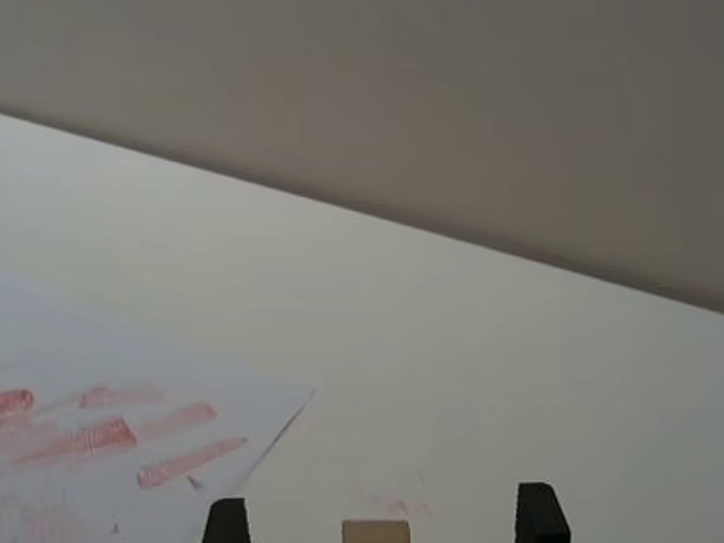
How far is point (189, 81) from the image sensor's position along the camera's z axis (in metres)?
0.444

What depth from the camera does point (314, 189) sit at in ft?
1.445

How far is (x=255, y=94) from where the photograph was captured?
0.429 m

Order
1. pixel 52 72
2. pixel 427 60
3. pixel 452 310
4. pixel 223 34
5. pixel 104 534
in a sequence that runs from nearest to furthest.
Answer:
1. pixel 104 534
2. pixel 452 310
3. pixel 427 60
4. pixel 223 34
5. pixel 52 72

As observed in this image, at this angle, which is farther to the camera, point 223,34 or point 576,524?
point 223,34

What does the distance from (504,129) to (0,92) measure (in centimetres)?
35.8

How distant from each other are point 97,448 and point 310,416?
8.2cm

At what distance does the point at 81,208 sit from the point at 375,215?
16.9 cm

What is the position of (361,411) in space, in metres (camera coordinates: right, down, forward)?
(0.000, 0.057, 0.284)

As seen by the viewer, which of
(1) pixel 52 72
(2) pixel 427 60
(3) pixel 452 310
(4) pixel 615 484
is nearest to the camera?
(4) pixel 615 484

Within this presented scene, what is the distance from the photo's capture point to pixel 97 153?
0.467m

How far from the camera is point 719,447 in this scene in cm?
27.7

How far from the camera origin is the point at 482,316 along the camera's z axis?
0.340m

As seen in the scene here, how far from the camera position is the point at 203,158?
18.25 inches

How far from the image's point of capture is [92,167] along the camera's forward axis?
17.67 inches

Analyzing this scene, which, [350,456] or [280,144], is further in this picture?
[280,144]

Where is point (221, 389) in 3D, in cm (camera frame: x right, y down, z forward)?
(-5.8, 4.9, 28.9)

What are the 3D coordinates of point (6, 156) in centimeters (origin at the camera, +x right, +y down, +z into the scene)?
(-22.4, -7.2, 45.1)

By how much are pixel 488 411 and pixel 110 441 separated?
150mm

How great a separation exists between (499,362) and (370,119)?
0.549 ft

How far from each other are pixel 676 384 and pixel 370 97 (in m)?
0.221

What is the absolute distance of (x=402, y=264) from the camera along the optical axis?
374 mm
